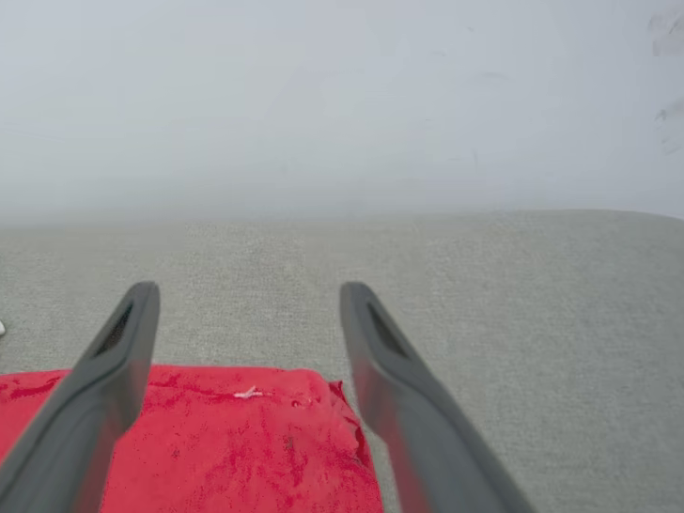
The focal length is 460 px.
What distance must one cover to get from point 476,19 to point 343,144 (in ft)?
0.608

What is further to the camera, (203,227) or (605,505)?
(203,227)

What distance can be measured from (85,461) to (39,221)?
2.422 feet

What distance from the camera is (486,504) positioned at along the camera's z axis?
65mm

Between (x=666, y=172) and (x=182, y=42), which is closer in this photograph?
(x=182, y=42)

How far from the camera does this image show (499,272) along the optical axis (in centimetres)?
39.1

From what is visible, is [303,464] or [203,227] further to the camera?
[203,227]

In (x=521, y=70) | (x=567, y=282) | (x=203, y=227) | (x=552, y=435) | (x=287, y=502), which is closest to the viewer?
(x=287, y=502)

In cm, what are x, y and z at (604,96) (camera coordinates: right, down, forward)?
(27.6, -17.2, 56.0)

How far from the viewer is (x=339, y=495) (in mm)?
244

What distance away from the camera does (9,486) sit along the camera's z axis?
5.3 cm

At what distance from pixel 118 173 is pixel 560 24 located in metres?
0.542

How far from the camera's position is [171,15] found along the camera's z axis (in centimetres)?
47.9

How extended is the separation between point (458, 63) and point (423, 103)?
0.052 meters

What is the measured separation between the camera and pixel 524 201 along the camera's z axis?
2.103ft

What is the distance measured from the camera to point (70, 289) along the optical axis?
1.226ft

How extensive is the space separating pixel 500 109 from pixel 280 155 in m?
0.255

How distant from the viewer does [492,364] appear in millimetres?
320

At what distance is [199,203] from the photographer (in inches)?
24.90

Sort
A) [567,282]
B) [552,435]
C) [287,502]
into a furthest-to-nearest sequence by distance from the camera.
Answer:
[567,282], [552,435], [287,502]

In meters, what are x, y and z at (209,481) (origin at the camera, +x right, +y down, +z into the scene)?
(-0.073, 0.127, 0.245)

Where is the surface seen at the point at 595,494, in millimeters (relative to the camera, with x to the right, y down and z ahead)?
(128, 123, 259)

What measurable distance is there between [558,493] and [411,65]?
429 mm
